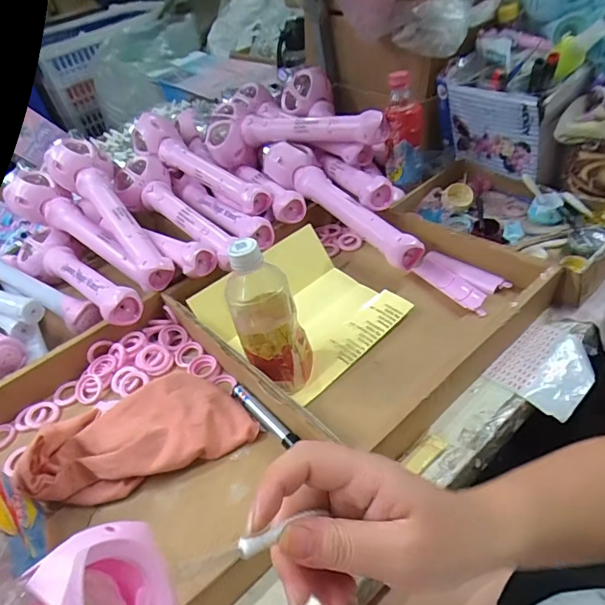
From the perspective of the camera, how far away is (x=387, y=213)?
67.9cm

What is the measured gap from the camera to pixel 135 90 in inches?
65.39

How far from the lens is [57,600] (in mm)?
165

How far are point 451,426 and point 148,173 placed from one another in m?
0.620

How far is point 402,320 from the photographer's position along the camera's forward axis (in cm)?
56.6

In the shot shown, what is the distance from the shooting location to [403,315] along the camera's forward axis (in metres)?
0.565

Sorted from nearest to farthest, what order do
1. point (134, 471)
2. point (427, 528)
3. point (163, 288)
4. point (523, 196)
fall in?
1. point (427, 528)
2. point (134, 471)
3. point (163, 288)
4. point (523, 196)

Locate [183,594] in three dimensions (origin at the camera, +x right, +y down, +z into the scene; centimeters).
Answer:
(-10.0, 24.5, 38.2)

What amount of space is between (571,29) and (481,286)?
41.0 centimetres

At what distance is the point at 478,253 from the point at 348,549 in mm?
493

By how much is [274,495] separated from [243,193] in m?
0.554

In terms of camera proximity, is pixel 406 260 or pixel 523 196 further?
pixel 523 196

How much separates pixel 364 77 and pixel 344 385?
592mm

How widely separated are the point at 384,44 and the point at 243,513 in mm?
696

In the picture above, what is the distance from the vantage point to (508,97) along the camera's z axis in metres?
0.645

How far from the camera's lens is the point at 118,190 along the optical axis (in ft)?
2.525

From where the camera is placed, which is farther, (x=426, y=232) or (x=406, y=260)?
(x=426, y=232)

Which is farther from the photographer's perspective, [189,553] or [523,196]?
[523,196]

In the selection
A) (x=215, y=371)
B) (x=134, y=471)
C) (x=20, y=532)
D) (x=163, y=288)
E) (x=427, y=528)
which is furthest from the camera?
(x=163, y=288)

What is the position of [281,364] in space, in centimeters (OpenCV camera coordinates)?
(-2.3, 6.6, 48.6)

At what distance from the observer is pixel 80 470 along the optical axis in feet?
1.532

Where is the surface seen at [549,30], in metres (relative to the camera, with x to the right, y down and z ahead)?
(0.381, -0.418, 0.702)

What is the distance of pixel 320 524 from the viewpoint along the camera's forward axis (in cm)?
20.9
